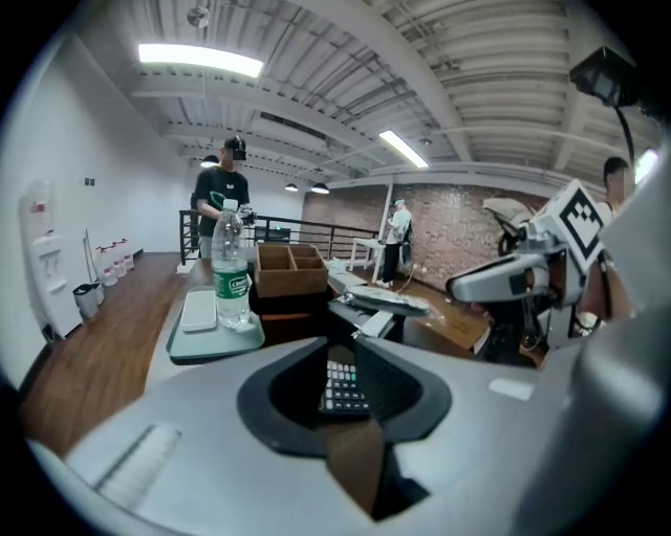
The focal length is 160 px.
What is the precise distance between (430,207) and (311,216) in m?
4.631

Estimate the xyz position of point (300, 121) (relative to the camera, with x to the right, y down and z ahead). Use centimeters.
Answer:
(-58.9, -229.9, 209.6)

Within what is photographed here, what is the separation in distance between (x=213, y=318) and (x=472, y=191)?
12.893ft

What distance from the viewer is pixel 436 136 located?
6.790ft

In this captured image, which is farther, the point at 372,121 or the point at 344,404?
the point at 372,121

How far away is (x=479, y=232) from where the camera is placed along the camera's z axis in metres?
2.349

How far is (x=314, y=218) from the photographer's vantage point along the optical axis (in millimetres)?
6428

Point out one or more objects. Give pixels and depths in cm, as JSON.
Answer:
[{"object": "calculator", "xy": [341, 388], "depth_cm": 24.4}]

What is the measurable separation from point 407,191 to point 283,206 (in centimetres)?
435.0

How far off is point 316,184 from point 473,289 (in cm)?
466.0

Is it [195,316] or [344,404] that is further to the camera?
[195,316]

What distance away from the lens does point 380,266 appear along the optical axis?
3.221 metres

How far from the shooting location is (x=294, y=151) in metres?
3.644

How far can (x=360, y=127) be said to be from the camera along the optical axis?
245.8cm

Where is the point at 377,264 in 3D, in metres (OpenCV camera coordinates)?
(0.809, 0.080, 2.982)

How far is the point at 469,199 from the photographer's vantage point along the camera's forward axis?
2455 millimetres

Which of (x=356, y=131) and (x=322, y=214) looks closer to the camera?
(x=356, y=131)

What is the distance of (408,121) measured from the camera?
1.950 metres
